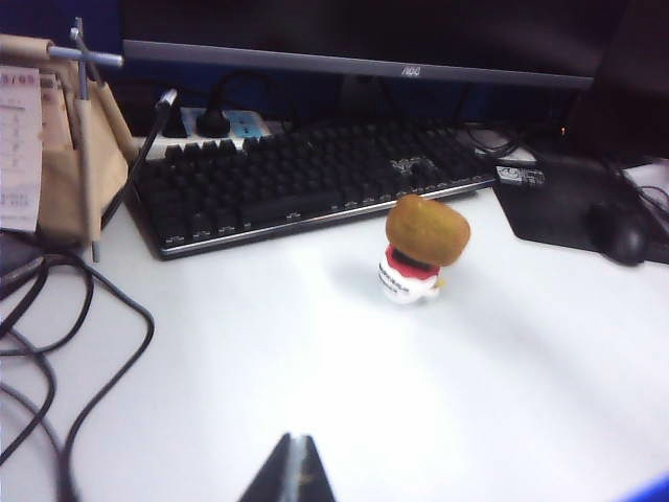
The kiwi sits 31 cm from the gripper's fingertips.
